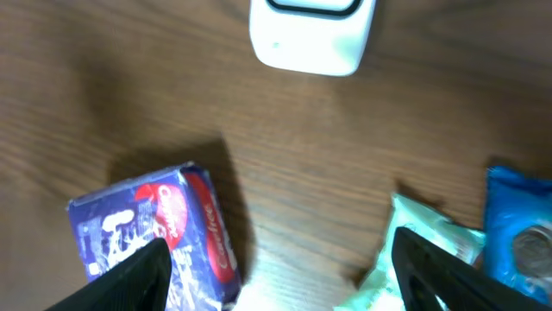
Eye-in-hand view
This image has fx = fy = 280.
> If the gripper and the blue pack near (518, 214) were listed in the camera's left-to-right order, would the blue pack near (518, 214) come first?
no
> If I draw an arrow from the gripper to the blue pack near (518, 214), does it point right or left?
right
